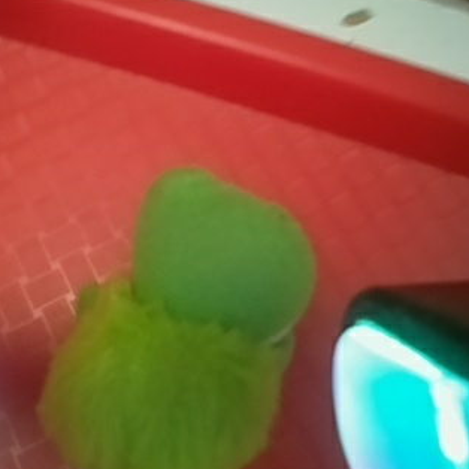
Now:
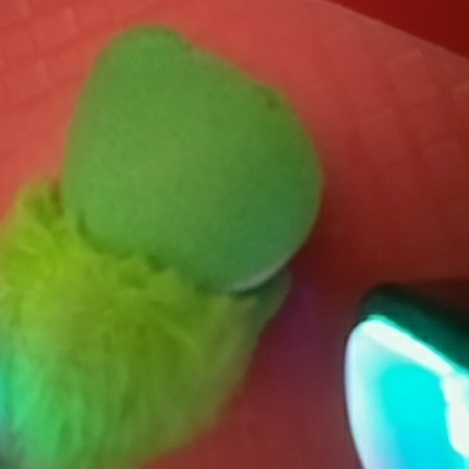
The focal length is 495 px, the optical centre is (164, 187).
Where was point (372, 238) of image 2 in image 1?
[354, 280]
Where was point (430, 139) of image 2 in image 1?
[376, 207]
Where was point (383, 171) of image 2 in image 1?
[351, 233]
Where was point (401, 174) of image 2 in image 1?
[363, 233]
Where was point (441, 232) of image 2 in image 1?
[396, 268]
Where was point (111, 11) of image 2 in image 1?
[139, 139]
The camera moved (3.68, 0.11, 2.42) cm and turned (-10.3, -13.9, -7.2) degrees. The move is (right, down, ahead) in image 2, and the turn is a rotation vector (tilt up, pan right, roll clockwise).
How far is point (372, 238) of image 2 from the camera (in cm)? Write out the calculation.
Same point in image 1: (354, 280)
Lens distortion: small
Corrected for the turn = (354, 280) rotated by (10.3, 13.9, 7.2) degrees = (493, 230)
Parallax in x = 493 − 372 = 121 px
Pixels from centre = 493 − 164 = 329 px
Depth = (focal length × move right − pixels from centre × move ahead) / parallax = (495 × 3.68 − 329 × 2.42) / 121 = (1821.6 − 796.18) / 121 = 1025.42 / 121 = 8.5 cm
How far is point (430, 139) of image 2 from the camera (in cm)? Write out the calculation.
Same point in image 1: (376, 207)
Lens distortion: too large to triangulate
Estimated depth ≈ 8.3 cm
